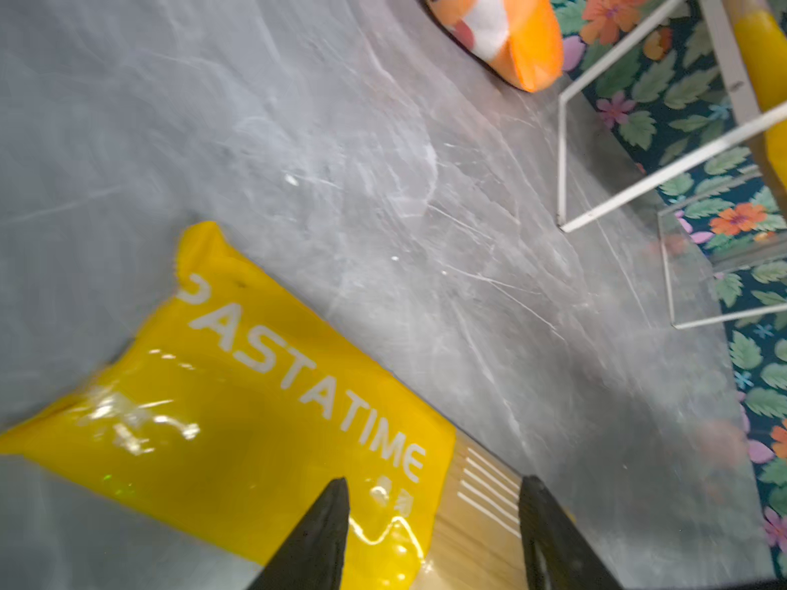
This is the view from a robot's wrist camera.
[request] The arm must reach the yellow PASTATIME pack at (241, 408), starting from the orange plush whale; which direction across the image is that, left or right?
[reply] left
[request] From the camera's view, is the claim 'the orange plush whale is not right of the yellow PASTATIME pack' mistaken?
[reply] yes
